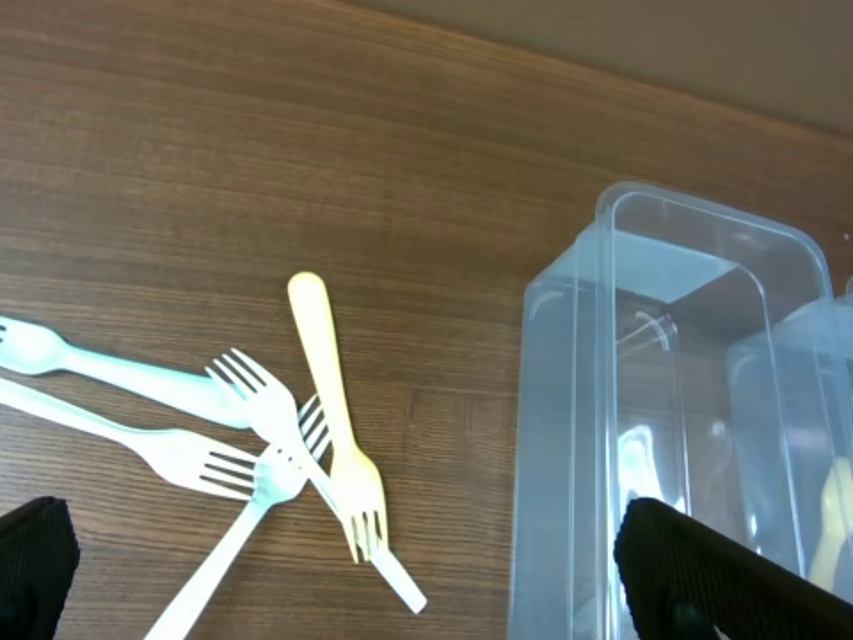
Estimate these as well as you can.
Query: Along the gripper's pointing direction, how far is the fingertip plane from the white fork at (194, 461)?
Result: 0.160 m
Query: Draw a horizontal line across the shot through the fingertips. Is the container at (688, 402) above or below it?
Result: above
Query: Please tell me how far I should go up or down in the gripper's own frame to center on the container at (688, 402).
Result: down: 0.138 m
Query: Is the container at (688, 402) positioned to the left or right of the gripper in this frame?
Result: right
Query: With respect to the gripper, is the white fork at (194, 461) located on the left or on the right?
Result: left
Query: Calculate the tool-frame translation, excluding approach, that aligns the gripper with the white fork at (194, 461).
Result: left: 0.079 m / down: 0.120 m
